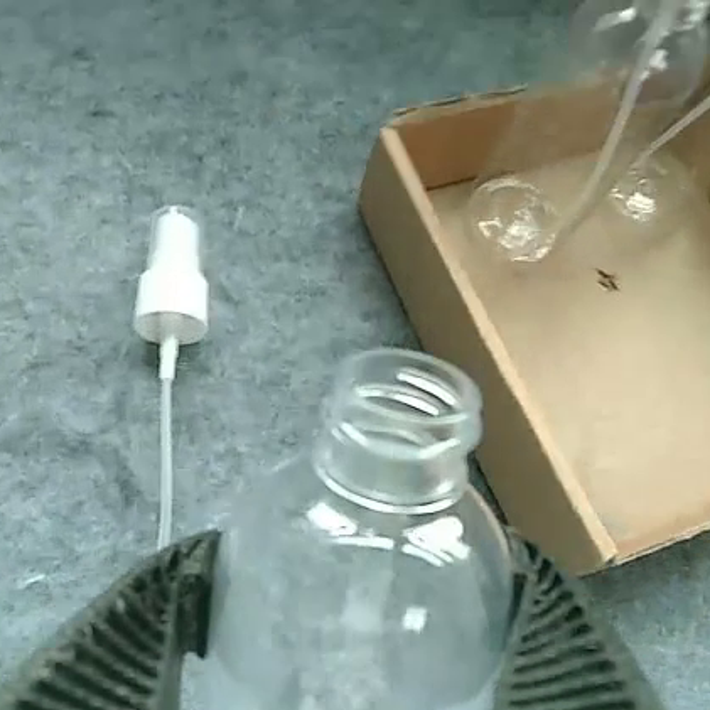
The cardboard box @ (x=660, y=405), as compared with the bottle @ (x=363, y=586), is found further to the right in the image.
Horizontal move in the image needed to bring the small white cylindrical cap @ (x=172, y=287) to the cardboard box @ (x=660, y=405): right.
Toward the cardboard box @ (x=660, y=405), the small white cylindrical cap @ (x=172, y=287) must move in the image in this vertical direction: down.
